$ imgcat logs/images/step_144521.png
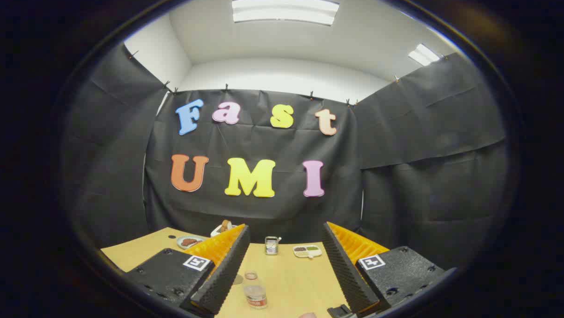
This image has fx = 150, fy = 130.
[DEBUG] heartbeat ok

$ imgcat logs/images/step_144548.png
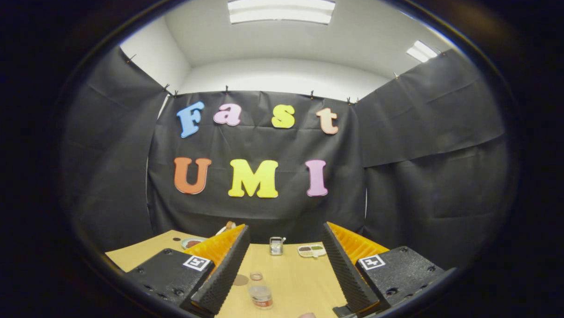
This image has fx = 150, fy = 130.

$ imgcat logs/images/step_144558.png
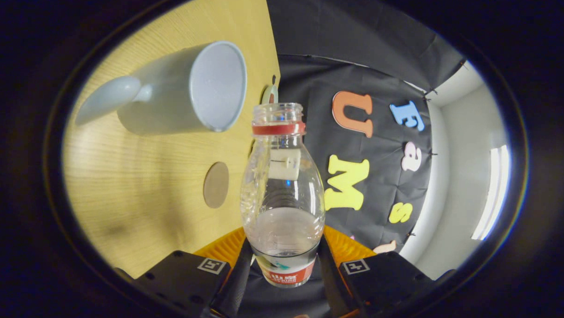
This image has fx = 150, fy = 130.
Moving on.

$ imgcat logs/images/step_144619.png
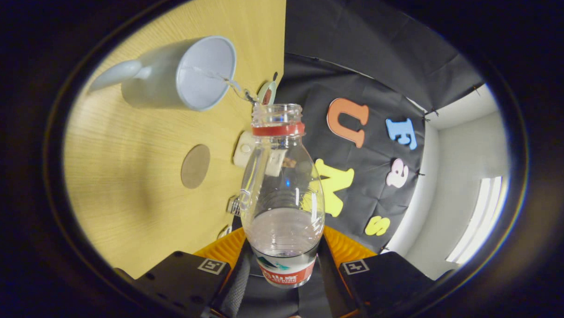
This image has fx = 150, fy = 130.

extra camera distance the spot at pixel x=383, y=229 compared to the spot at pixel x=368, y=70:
6.8 inches
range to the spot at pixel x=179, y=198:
10.9 inches
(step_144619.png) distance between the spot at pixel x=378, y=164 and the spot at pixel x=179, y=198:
44.1 inches
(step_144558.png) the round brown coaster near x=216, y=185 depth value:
12.6 inches
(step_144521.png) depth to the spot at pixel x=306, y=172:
42.2 inches
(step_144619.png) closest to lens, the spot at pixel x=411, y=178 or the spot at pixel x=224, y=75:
The spot at pixel x=224, y=75
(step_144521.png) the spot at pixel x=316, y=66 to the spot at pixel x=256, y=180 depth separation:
39.8 inches
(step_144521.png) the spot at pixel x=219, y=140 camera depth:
44.0 inches
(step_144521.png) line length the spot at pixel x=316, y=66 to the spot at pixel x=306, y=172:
84.8 inches
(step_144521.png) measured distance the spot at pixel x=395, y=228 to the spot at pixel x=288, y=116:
50.5 inches
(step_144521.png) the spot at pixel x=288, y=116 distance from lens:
49.8 inches
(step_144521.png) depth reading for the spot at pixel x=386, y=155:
35.6 inches
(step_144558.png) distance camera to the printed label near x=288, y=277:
3.8 inches
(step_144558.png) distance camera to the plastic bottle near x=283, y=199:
3.4 inches
